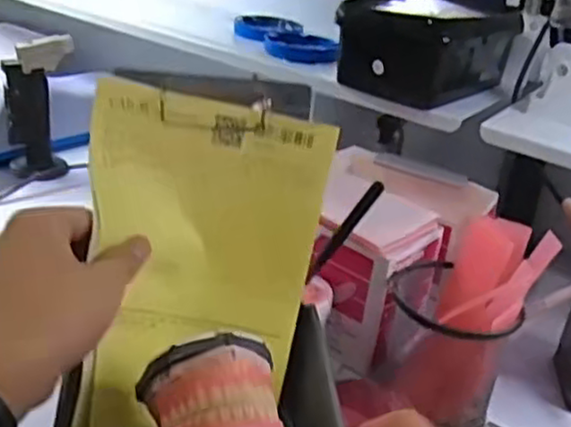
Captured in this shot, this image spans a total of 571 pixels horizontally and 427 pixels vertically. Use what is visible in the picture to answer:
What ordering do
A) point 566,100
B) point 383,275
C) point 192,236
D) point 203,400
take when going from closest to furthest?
point 203,400 < point 192,236 < point 383,275 < point 566,100

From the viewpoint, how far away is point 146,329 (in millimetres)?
435

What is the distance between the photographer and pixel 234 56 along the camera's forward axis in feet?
2.514

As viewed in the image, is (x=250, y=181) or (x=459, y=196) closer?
(x=250, y=181)

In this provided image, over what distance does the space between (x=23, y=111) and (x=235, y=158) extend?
43.1 cm

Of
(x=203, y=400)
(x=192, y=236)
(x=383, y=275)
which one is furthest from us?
(x=383, y=275)

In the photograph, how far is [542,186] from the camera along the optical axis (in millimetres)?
717

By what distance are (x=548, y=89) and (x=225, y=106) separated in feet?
1.136

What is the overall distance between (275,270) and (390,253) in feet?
0.379

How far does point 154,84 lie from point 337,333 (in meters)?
0.242

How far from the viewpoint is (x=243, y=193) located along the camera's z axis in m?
0.463

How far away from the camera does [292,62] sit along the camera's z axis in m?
0.746

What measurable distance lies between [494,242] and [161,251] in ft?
0.761

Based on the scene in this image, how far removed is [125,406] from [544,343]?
400 mm

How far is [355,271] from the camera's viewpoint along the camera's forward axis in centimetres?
53.4

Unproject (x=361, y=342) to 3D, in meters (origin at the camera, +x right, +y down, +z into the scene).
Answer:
(0.059, 0.100, 0.553)

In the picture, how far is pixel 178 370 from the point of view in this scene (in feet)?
1.191

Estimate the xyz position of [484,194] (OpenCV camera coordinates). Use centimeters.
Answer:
(17.8, -1.7, 63.9)

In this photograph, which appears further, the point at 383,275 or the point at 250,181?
the point at 383,275

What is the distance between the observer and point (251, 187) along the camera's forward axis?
0.463 meters

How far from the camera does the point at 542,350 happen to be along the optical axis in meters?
0.636

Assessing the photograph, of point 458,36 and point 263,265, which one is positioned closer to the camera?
point 263,265

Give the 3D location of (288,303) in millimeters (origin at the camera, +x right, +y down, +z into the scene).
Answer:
(2, 58, 468)
